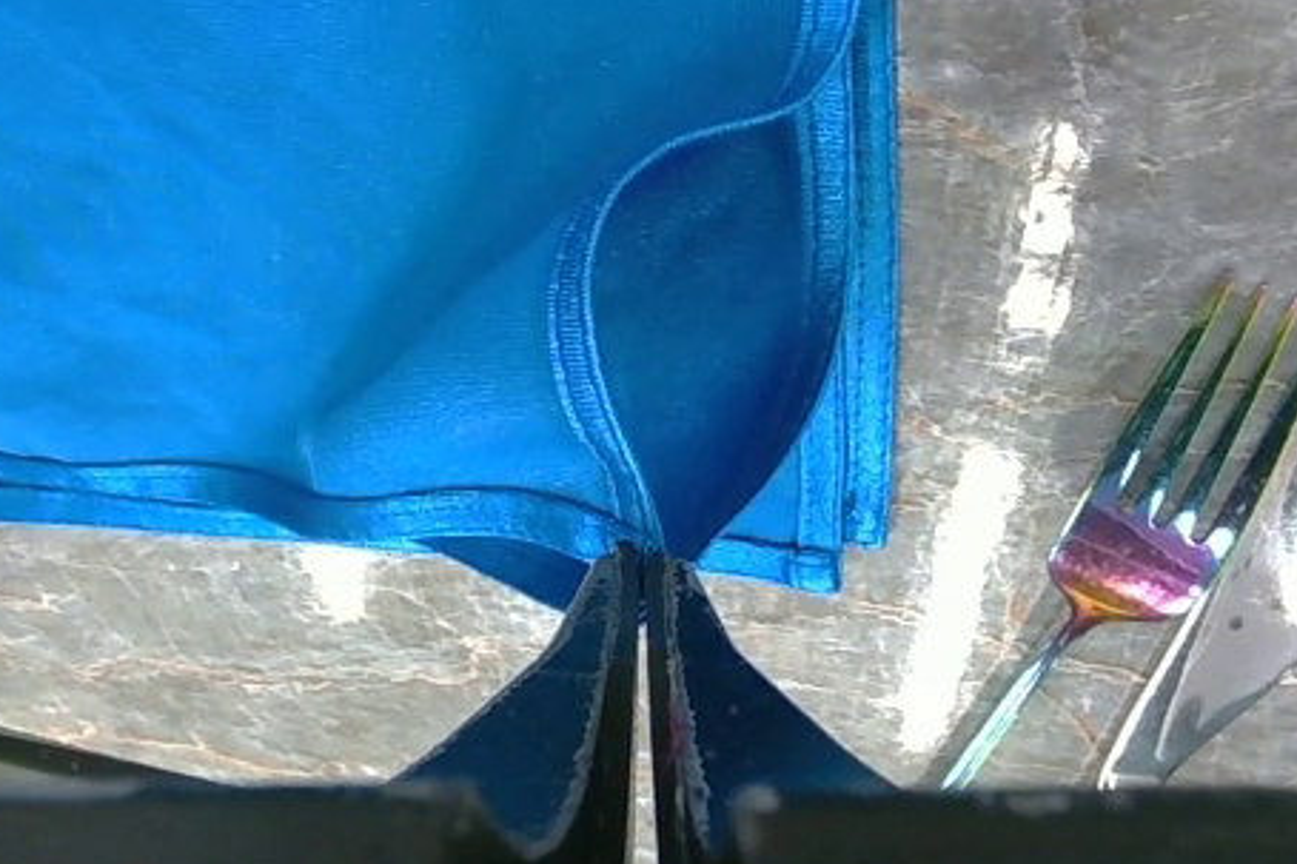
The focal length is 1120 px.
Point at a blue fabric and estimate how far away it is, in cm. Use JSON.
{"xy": [317, 138], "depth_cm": 18.0}
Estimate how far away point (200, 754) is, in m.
0.336
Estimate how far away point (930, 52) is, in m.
0.150
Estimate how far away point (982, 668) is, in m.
0.226
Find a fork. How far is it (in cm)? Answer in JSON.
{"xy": [1135, 557], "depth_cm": 17.8}
